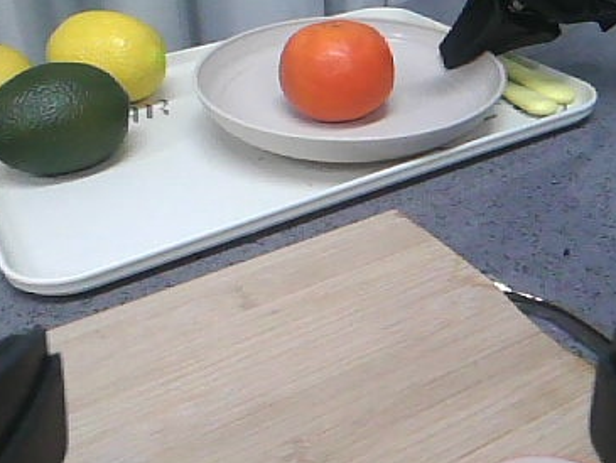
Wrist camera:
front-most of the surface at [253, 462], the surface at [559, 213] = The surface at [253, 462].
front-most of the surface at [221, 389], the surface at [63, 161] = The surface at [221, 389].
front-most of the surface at [184, 110], the surface at [151, 370] = The surface at [151, 370].
range to the surface at [208, 39] = 71.6 centimeters.
the surface at [63, 161]–the surface at [221, 389] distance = 20.7 centimeters.
real distance the surface at [151, 370] to the surface at [208, 39] = 44.7 centimeters.
